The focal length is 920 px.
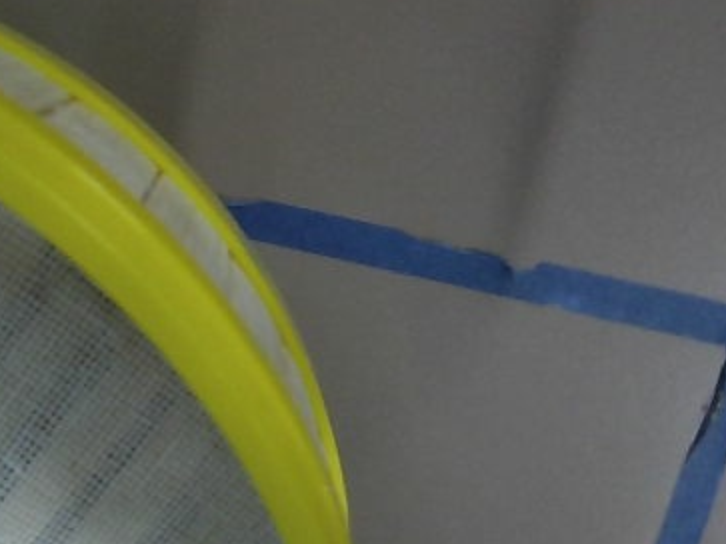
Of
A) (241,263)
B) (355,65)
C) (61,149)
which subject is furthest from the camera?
(355,65)

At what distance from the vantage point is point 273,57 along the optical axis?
0.660ft

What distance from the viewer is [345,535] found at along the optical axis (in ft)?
0.41

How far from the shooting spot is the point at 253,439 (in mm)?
116

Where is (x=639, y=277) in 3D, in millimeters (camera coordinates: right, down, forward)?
(62, 1, 216)

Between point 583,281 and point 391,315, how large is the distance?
0.04 metres

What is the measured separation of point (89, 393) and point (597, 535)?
13.5 centimetres

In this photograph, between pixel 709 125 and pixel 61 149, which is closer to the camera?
pixel 61 149

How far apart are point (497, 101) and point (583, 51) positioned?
20mm

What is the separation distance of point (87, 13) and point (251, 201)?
0.179 feet

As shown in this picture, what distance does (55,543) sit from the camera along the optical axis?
16.9 cm

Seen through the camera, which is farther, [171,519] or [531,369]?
[531,369]

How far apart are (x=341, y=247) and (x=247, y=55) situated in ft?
0.16

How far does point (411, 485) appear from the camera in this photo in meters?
0.23

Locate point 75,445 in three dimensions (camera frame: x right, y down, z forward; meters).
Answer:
(-0.052, 0.031, 0.162)

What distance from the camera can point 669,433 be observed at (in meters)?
0.23

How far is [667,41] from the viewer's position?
8.00 inches

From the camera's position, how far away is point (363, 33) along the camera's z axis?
0.20 meters

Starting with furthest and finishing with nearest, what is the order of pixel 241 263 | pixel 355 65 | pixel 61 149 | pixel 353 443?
pixel 353 443 > pixel 355 65 > pixel 241 263 > pixel 61 149

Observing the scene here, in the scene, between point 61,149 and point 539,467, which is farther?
point 539,467

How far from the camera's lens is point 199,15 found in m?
0.20

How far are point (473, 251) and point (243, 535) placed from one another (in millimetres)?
88

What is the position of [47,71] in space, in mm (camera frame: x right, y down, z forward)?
(-51, -32, 145)
